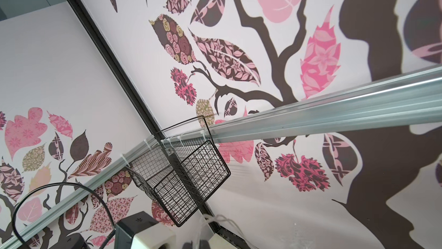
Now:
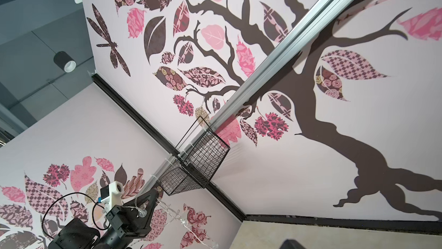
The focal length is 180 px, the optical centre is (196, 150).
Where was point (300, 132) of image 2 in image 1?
[343, 202]
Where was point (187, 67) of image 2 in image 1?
[205, 33]
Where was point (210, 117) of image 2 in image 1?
[216, 119]
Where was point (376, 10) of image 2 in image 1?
out of view
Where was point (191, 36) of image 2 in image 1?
out of view
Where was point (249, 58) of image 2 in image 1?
[327, 63]
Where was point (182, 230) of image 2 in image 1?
hidden
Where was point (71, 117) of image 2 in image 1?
[20, 42]
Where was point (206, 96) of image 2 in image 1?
[220, 89]
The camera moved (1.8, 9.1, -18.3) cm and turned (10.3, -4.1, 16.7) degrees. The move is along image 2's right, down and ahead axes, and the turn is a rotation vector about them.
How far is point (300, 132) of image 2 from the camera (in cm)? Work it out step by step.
Match in image 1: (343, 202)
Lens distortion: small
With the camera's turn undone = (343, 202) rotated by (-10.3, 4.1, -16.7) degrees = (389, 190)
Parallax in x = 389 - 300 = 89 px
Pixels from centre = 389 - 196 = 193 px
Depth = (focal length * move right - pixels from centre * move ahead) / parallax = (180 * 1.8 - 193 * (-18.3)) / 89 = (324 - (-3531.9)) / 89 = 3855.9 / 89 = 43.3 cm
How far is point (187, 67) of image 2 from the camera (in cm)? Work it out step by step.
Match in image 1: (205, 33)
Lens distortion: small, but non-square pixels can throw off triangulation
Depth by eye ~ 49.3 cm
